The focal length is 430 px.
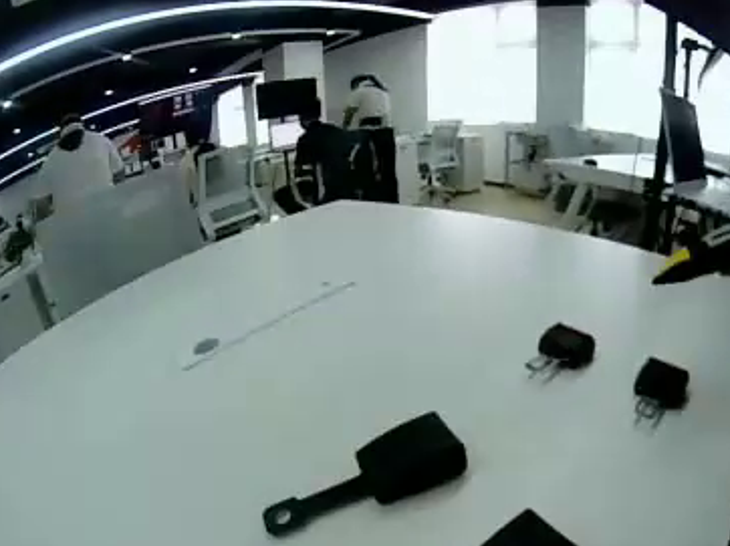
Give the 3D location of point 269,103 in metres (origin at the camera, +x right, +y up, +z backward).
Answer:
(-0.874, 1.488, -3.464)

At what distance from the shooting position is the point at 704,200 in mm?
730

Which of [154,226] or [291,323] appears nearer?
[291,323]

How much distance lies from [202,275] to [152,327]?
0.21 m

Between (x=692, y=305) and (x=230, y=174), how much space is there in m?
2.64

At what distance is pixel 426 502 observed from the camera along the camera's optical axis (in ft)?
0.88

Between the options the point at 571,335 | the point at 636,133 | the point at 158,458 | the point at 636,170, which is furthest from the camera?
the point at 636,133

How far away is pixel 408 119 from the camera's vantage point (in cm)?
581.5

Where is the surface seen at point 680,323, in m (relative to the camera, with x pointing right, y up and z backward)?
(0.399, -0.046, -0.437)

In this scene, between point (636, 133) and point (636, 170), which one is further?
point (636, 133)

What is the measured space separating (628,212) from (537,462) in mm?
2532

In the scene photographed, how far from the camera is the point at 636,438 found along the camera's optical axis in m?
0.28

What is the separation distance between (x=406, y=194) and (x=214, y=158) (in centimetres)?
205.5

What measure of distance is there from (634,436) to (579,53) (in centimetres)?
482.5

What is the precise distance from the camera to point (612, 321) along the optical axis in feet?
1.51

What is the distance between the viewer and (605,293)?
1.753 ft

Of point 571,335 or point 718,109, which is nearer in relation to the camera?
point 571,335

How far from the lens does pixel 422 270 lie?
671 millimetres

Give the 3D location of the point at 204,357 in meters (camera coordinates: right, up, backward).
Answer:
(-0.211, -0.097, -0.521)

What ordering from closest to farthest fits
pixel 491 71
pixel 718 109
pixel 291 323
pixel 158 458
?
1. pixel 158 458
2. pixel 291 323
3. pixel 718 109
4. pixel 491 71

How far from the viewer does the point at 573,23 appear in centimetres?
377.1

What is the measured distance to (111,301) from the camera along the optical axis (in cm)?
83.3

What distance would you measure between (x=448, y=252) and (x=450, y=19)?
17.901 feet
